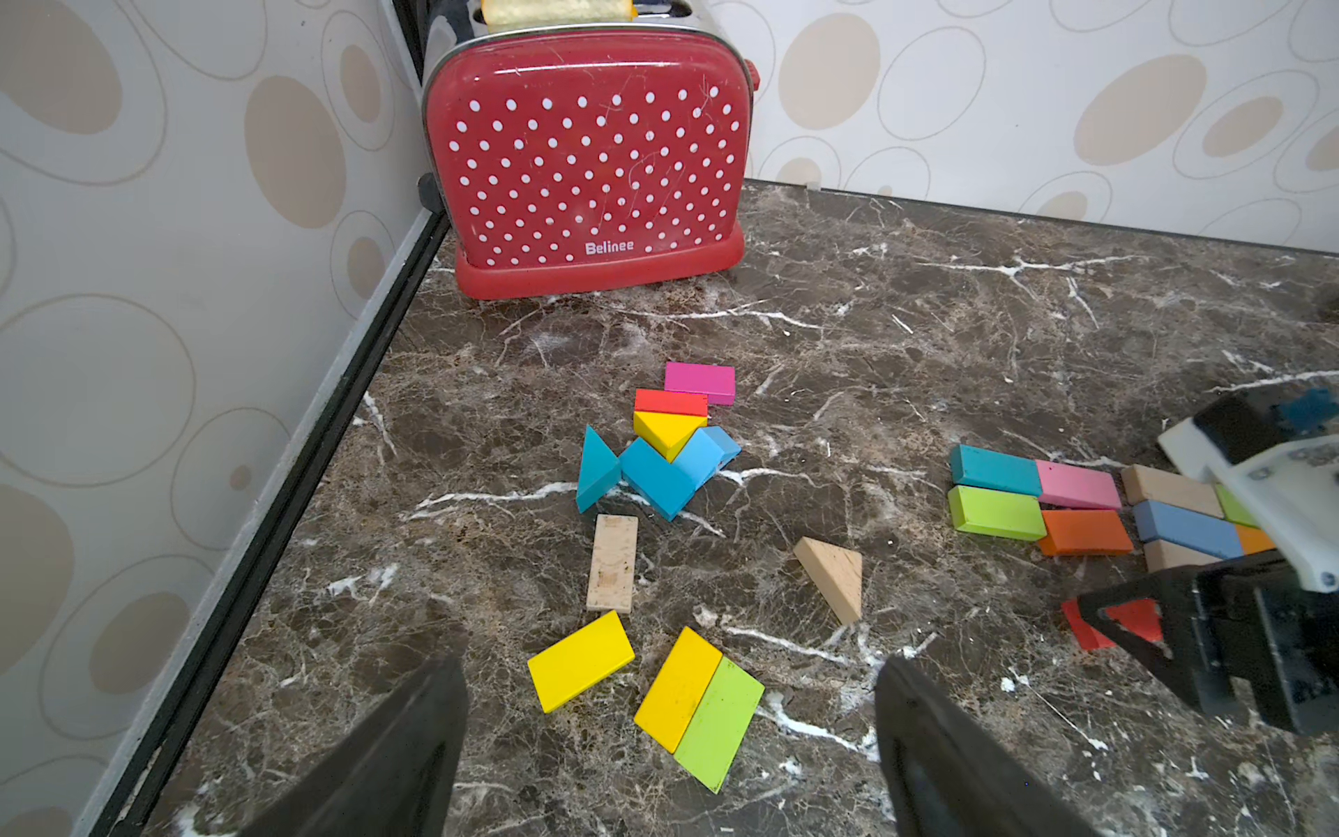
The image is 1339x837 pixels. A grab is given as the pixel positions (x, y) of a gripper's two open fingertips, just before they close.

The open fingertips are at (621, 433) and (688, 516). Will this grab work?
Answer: Yes

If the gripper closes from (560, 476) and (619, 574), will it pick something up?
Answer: No

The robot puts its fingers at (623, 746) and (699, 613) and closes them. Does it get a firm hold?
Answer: Yes

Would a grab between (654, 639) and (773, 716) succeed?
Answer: Yes

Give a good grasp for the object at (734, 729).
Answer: [[651, 654], [751, 755]]

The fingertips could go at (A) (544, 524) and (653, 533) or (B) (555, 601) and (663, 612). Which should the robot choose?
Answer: B

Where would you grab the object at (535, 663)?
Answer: [[572, 607], [646, 608]]

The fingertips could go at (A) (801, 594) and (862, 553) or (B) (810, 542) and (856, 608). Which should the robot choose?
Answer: A

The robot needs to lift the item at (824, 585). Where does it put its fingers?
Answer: [[796, 590], [865, 557]]

